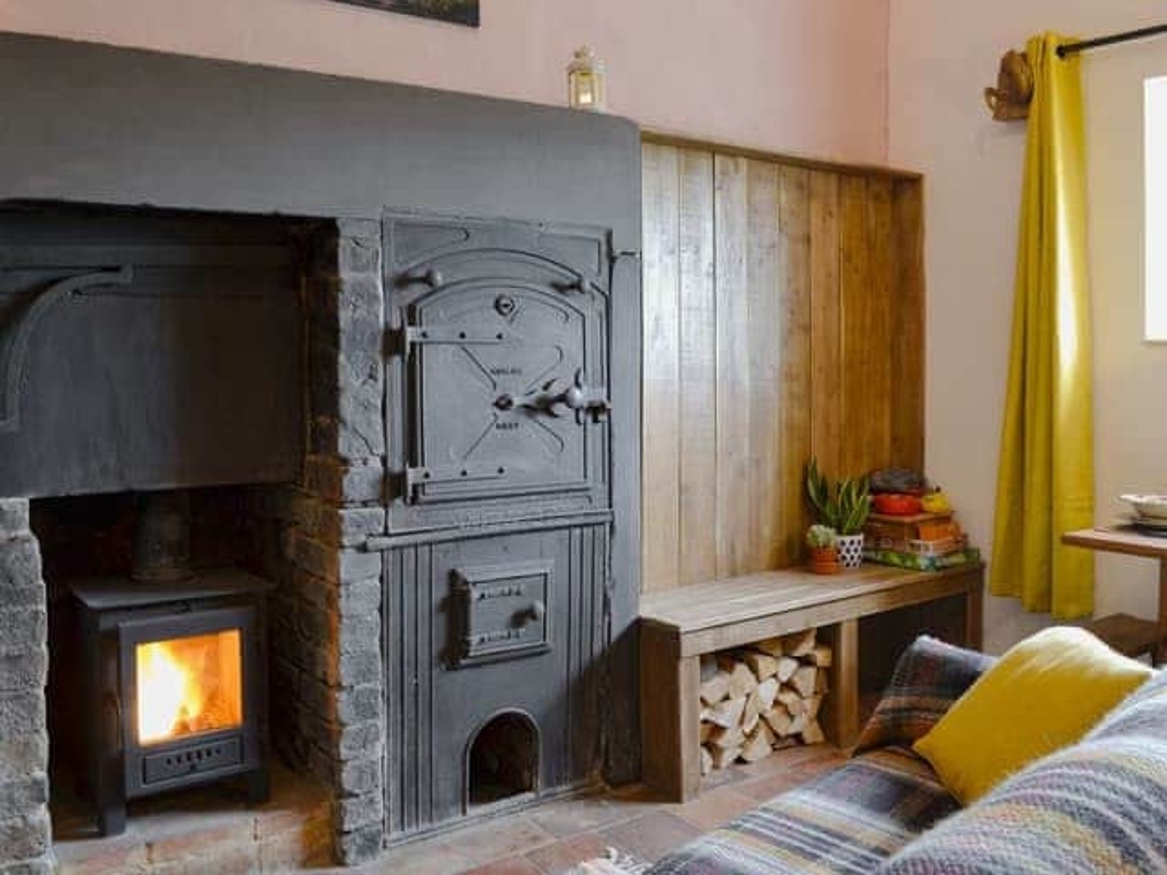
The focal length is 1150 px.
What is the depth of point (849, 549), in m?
3.854
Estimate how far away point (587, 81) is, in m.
3.172
